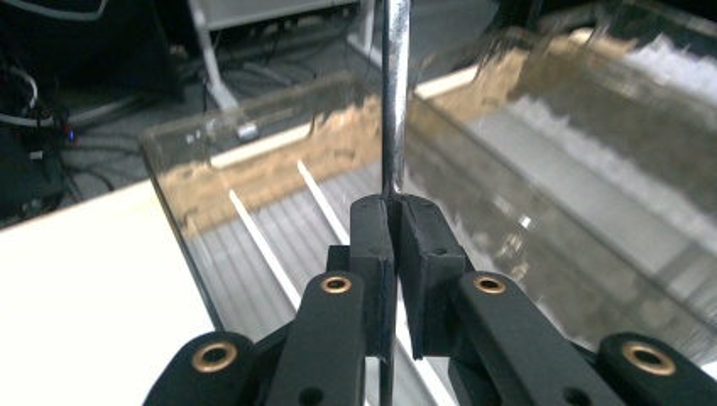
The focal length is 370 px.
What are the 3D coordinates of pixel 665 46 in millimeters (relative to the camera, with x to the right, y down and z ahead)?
(342, -175, 406)

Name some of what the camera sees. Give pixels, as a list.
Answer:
- thin metal rod (393, 102)

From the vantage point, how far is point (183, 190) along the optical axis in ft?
0.851

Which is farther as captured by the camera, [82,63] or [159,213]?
[82,63]

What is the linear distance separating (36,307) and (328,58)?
1656 mm

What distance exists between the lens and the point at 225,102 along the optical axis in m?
1.403

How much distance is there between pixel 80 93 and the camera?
4.229ft

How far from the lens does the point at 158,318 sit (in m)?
0.225

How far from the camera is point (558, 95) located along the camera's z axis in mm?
336

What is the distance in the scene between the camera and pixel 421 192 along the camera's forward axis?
0.850 ft

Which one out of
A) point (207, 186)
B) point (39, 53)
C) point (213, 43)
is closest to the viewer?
point (207, 186)

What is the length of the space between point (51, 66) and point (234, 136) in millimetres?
1357

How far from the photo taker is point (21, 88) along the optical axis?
41.98 inches

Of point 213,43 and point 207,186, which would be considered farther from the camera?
point 213,43

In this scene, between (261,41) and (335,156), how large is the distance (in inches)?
66.43

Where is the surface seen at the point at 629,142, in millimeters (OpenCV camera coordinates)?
(225, -50, 302)

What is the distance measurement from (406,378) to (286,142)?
18.5 cm

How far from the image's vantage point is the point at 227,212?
10.92 inches
